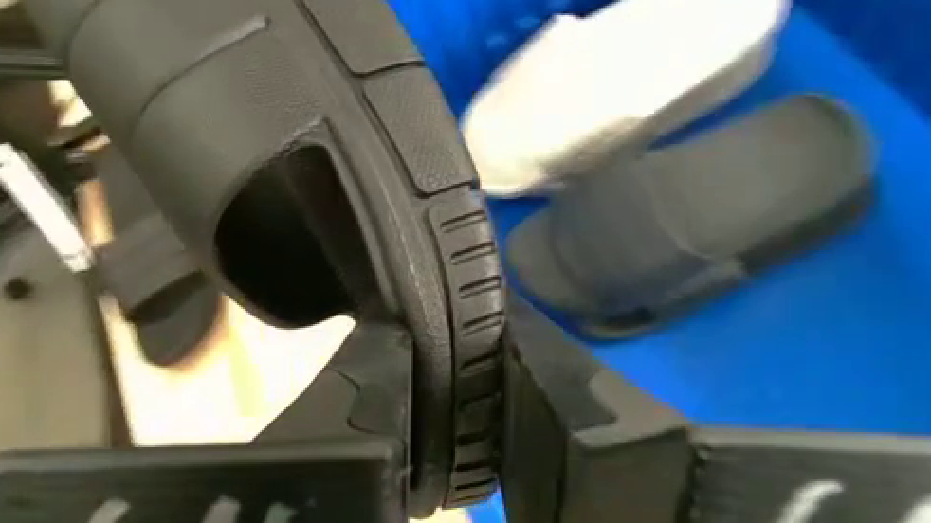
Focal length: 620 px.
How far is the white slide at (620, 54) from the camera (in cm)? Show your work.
Actual size ~ 10.5 cm
Opposite edges: (599, 9), (657, 135)
Size in pixels = sqrt((657 - 599)**2 + (135 - 9)**2) = 139 px
Distance from the camera = focal length * actual size / size in pixels = 620 * 10.5 / 139 = 46.8 cm
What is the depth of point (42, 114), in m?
0.710
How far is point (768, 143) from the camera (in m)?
0.400
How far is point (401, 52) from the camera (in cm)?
9.7
